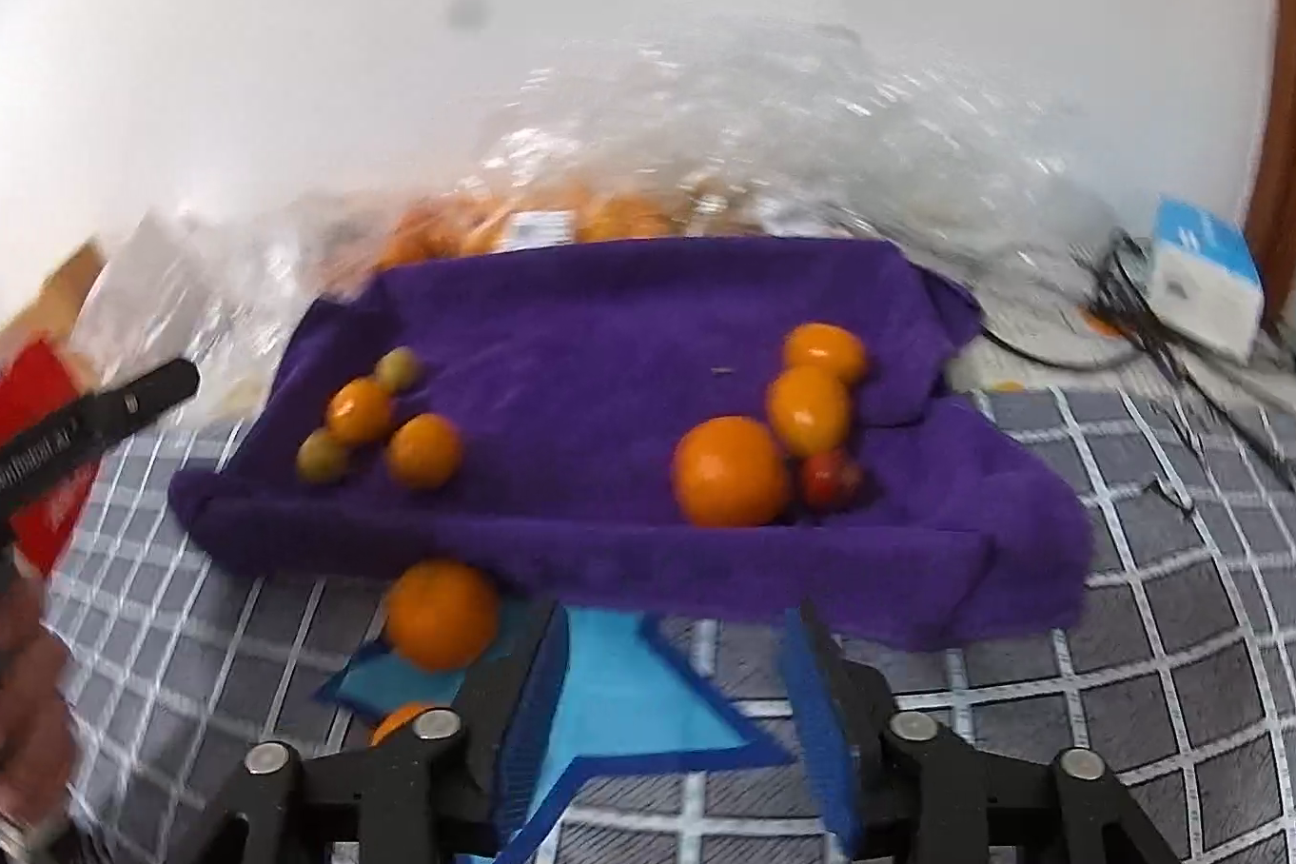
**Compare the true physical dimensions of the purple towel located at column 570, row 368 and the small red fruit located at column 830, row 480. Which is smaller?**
the small red fruit

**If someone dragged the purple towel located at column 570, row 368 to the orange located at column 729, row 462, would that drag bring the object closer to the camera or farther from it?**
closer

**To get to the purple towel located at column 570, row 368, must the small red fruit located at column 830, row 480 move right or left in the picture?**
left

